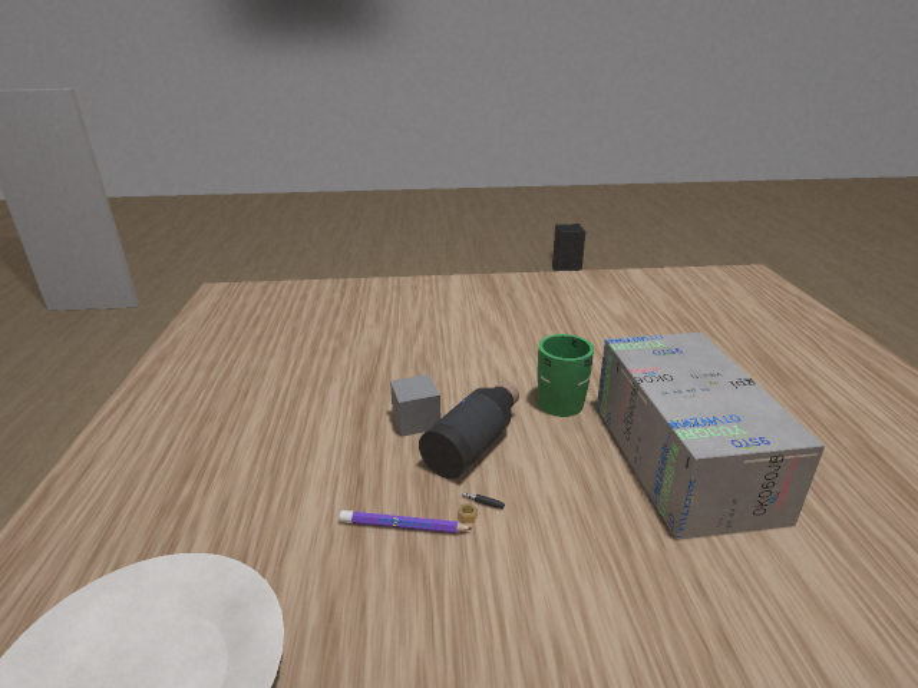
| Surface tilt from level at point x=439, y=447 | 90° |
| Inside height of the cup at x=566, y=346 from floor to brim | 7 centimeters |
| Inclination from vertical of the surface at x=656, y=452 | 0° |
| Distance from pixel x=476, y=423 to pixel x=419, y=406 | 8 centimeters |
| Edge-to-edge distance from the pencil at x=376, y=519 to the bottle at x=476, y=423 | 5 centimeters |
